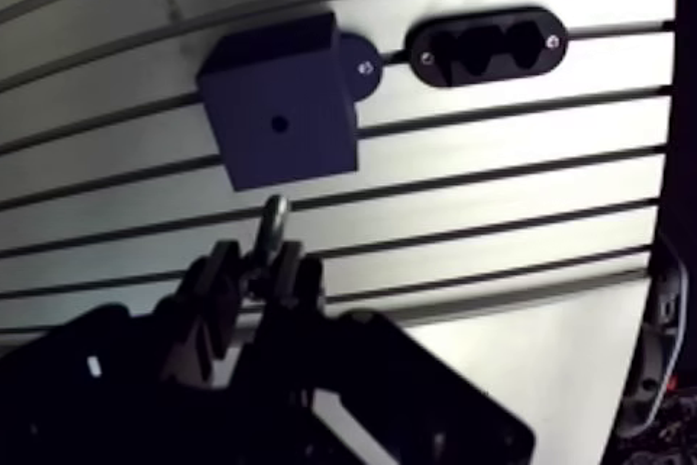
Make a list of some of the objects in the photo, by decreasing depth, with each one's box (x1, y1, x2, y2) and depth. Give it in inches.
- black oval plate: [406, 7, 568, 87], 12.3 in
- dark blue box: [197, 13, 358, 190], 11.3 in

